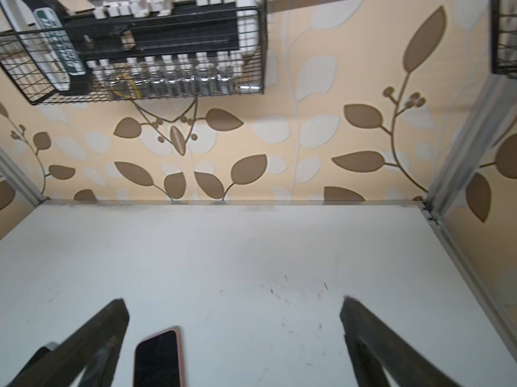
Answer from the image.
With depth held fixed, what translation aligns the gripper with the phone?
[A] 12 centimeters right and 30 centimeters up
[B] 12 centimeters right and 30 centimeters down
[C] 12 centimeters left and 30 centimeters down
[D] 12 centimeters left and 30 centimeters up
[C] 12 centimeters left and 30 centimeters down
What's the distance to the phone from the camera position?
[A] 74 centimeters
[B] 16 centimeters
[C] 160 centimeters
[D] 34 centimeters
[D] 34 centimeters
